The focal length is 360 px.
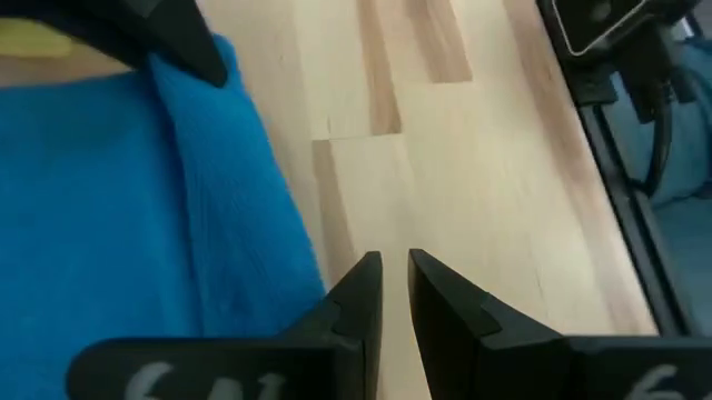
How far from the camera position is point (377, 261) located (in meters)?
0.097

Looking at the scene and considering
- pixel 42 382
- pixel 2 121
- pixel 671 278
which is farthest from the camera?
pixel 671 278

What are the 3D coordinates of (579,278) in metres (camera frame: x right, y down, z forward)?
(0.099, 0.034, 0.161)

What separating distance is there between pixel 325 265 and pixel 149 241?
68 millimetres

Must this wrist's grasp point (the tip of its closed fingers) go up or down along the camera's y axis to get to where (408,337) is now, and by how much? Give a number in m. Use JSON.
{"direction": "down", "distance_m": 0.034}

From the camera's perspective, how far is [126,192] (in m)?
0.141

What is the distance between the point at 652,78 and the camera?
166 mm

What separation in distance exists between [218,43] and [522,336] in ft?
0.471

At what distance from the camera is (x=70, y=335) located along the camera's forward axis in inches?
4.89

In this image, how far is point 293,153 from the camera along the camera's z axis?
0.520ft

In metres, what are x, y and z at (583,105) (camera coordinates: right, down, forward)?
(0.119, -0.053, 0.190)

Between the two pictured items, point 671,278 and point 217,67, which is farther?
point 671,278

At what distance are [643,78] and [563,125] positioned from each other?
0.039 meters

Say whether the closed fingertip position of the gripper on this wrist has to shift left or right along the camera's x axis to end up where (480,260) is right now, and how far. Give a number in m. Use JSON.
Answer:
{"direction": "right", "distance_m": 0.043}

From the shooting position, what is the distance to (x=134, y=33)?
12.3cm

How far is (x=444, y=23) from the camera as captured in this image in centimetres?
19.3

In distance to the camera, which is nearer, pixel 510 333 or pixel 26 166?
pixel 510 333

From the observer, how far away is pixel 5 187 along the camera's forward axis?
0.135 m

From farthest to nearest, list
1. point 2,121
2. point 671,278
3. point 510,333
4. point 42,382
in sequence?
point 671,278
point 2,121
point 42,382
point 510,333

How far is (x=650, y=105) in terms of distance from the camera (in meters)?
0.171

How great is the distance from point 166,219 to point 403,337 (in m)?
0.104

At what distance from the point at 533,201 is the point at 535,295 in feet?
0.142

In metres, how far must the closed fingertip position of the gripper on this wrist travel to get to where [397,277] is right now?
0.042

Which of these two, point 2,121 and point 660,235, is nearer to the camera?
point 2,121

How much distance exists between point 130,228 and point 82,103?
0.059 m

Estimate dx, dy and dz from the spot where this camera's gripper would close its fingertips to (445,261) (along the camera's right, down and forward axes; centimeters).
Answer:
(2.7, 0.6, 4.5)

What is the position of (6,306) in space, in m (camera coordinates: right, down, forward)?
(-0.122, 0.036, 0.124)
